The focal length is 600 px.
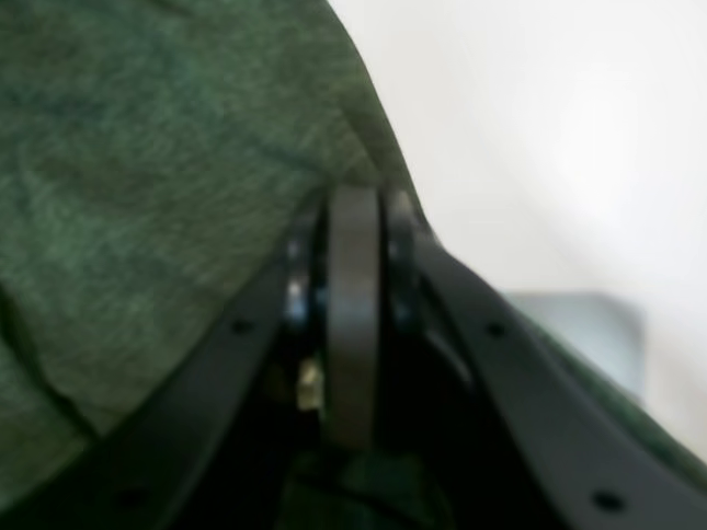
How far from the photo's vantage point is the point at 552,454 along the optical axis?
6.2 cm

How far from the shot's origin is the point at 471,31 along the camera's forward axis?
0.129m

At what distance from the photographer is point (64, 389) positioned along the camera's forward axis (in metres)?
0.125

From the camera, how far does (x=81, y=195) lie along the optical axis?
0.415ft

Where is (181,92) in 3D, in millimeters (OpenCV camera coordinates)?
(-35, -35, 126)

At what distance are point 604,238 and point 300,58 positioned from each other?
2.90 inches

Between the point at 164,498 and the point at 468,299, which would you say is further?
the point at 468,299

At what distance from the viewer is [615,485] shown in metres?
0.058

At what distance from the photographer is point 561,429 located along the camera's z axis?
0.214ft

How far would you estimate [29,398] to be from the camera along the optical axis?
0.411ft

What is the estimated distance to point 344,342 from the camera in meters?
0.093

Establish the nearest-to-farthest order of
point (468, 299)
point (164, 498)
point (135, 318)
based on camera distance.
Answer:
point (164, 498)
point (468, 299)
point (135, 318)

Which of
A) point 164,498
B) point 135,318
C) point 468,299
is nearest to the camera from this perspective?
point 164,498

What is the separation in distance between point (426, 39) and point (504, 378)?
3.30 inches

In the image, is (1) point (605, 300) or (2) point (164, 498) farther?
(1) point (605, 300)

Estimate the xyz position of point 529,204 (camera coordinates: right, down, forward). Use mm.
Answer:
(38, -13, 128)

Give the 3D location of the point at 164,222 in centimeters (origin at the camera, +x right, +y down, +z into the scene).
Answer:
(-3.8, -0.8, 12.4)

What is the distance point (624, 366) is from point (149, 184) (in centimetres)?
10.7

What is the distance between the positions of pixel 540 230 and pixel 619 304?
23 mm

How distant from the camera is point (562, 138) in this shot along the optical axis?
0.420 ft

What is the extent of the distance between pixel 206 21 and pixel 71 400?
83 millimetres

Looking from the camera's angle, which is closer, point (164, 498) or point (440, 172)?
point (164, 498)
